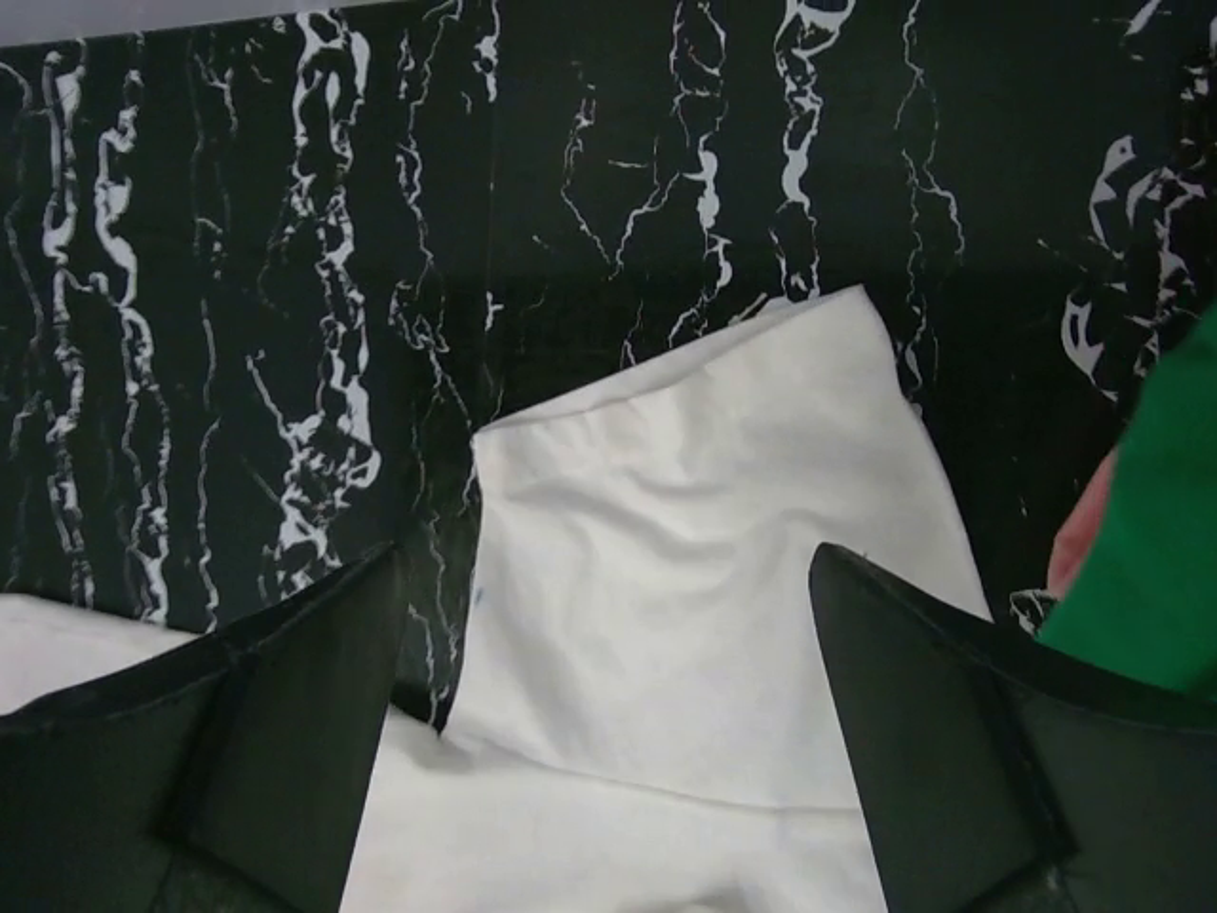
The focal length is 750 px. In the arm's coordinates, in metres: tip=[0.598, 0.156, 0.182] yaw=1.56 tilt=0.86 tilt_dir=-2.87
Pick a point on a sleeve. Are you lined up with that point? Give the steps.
Sleeve: pixel (704, 571)
Where the gripper would land if lowered straight down: (733, 493)
Offset right in the picture ≈ -0.013 m
Offset up in the picture ≈ -0.032 m
Picture right, in the arm's axes = (cos(yaw), sin(yaw)) = (cos(1.56), sin(1.56)) = (0.011, 1.000)
Picture up, in the arm's axes = (-sin(yaw), cos(yaw)) = (-1.000, 0.011)
Move = offset right × picture right + offset up × picture up = -0.013 × (0.011, 1.000) + (-0.032) × (-1.000, 0.011) = (0.032, -0.013) m
Goal = tip + move = (0.598, 0.156) + (0.032, -0.013) = (0.630, 0.143) m
Length of the move = √(0.032² + (-0.013)²) = 0.035 m
Lined up (within 0.02 m)? 0.035 ≥ 0.02, so no
